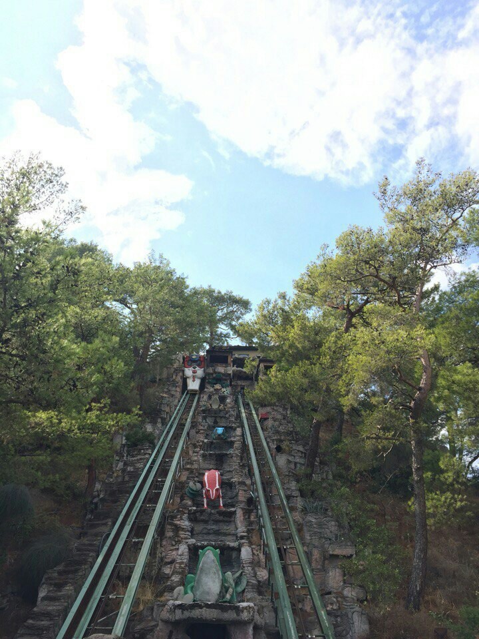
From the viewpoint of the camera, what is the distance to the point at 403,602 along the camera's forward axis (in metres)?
10.8

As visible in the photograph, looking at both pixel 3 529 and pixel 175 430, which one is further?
pixel 175 430

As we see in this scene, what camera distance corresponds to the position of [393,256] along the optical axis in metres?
14.0

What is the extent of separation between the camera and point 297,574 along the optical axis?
428 inches

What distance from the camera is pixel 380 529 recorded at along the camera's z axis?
12984 mm

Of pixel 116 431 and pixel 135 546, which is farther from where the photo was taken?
pixel 116 431

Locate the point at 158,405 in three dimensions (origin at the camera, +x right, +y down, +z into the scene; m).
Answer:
(-5.55, 5.87, 26.47)

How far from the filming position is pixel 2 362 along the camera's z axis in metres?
9.29

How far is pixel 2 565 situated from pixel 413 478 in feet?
41.7

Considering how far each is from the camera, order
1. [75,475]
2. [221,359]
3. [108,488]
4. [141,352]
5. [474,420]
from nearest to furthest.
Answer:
[474,420] → [108,488] → [75,475] → [141,352] → [221,359]

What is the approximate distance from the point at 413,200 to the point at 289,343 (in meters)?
8.04

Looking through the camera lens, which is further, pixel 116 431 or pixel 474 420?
pixel 116 431

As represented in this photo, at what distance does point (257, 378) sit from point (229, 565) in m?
26.9

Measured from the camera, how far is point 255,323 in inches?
886

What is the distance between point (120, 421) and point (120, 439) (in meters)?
6.66

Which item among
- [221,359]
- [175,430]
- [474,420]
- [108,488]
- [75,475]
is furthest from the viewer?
[221,359]

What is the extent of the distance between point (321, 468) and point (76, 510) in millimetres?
10829

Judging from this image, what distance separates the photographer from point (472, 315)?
1329 cm

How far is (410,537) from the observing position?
14484 mm

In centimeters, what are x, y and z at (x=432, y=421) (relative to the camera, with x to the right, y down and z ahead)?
(892, 471, 1778)

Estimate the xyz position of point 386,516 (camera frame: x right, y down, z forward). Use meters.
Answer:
(5.94, 7.97, 15.62)

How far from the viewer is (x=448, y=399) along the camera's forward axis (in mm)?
12789

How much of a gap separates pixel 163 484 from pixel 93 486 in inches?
152
